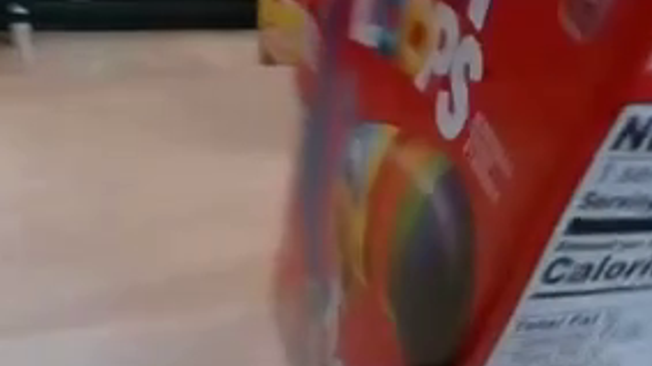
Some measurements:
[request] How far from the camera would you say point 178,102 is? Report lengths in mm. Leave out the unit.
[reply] 238
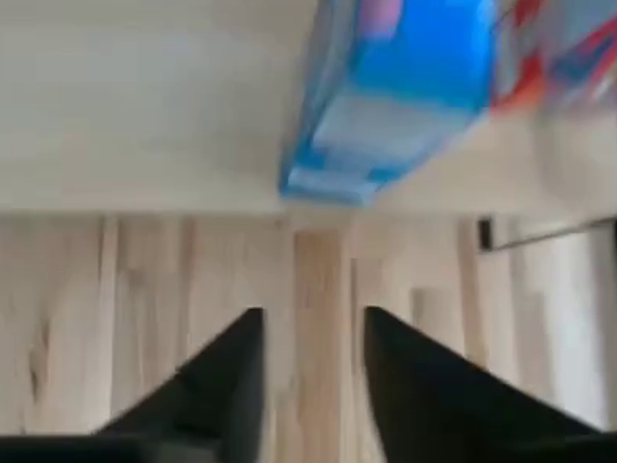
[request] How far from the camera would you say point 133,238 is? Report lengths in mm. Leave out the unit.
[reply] 366
